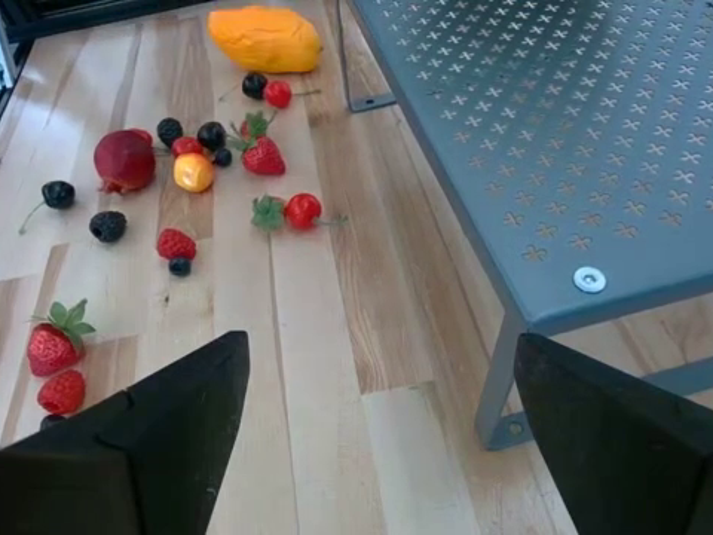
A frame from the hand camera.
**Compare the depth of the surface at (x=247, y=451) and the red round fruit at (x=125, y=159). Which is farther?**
the red round fruit at (x=125, y=159)

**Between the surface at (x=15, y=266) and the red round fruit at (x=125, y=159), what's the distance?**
4.6 in

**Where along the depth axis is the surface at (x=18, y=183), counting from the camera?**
16.6 in

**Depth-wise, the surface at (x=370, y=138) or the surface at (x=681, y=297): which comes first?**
the surface at (x=681, y=297)

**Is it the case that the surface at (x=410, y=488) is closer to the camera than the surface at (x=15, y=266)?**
yes

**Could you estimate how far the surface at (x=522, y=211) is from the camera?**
6.8 in

